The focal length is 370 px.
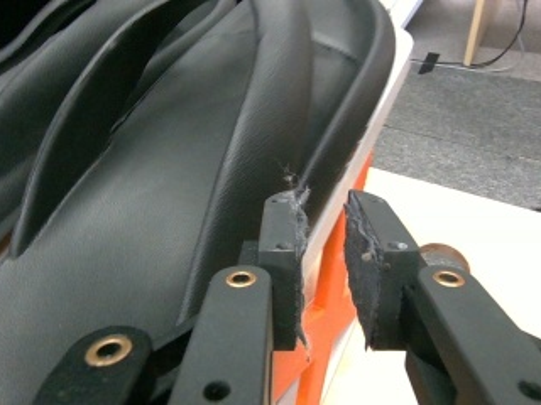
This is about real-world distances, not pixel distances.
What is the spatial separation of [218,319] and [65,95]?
165mm

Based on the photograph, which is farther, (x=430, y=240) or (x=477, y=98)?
(x=477, y=98)

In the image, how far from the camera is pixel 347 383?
0.26 m

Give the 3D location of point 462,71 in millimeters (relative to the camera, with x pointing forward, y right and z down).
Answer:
(1367, 741, -506)

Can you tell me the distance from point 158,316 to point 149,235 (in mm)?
44

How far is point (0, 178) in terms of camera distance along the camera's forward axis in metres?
0.18

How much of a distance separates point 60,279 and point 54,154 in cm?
5.6

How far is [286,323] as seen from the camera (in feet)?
0.26

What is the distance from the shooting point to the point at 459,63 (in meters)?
1.40

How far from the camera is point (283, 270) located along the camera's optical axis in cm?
7.6

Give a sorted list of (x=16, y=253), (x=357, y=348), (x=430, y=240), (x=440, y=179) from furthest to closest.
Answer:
(x=440, y=179) > (x=430, y=240) > (x=357, y=348) > (x=16, y=253)

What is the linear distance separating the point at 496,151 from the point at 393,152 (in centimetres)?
31.7

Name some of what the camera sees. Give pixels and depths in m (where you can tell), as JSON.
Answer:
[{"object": "flip-flop", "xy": [190, 169]}, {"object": "orange bracket", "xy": [333, 311], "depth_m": 0.203}]

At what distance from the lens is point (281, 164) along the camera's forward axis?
0.13 metres

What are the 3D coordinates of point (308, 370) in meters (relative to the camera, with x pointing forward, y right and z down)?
(0.203, 0.021, 0.094)

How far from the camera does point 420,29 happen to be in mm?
1590

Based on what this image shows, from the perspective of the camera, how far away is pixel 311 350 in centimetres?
19.0

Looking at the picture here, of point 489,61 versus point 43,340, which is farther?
point 489,61
